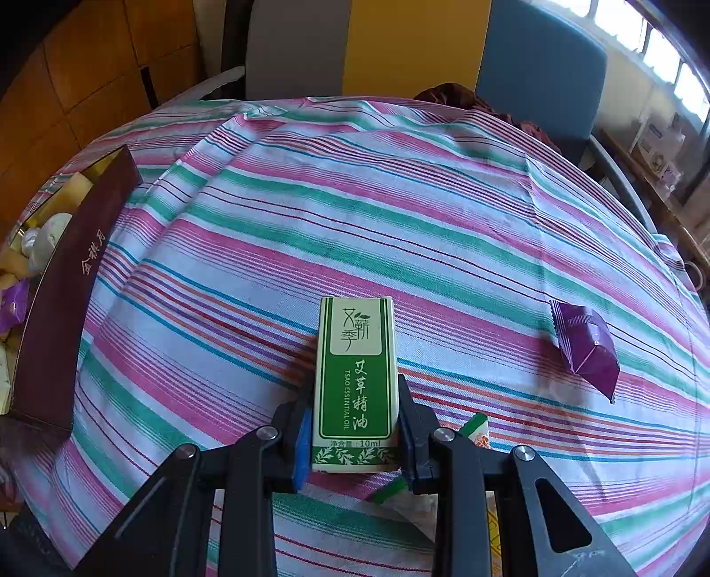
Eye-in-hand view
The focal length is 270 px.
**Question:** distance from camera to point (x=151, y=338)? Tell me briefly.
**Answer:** The z-distance from the camera to point (x=151, y=338) is 12.7 cm.

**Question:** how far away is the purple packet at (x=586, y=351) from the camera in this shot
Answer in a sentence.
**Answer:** By my estimate, the purple packet at (x=586, y=351) is 10.7 cm from the camera.

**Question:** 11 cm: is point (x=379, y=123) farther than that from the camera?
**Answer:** Yes.

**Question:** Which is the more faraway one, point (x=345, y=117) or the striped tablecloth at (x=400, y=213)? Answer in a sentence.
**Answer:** Between point (x=345, y=117) and the striped tablecloth at (x=400, y=213), the more distant from the lens is point (x=345, y=117).

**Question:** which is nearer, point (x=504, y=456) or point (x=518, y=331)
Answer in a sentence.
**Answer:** Point (x=504, y=456) and point (x=518, y=331) differ in depth, and the closer of them is point (x=504, y=456).

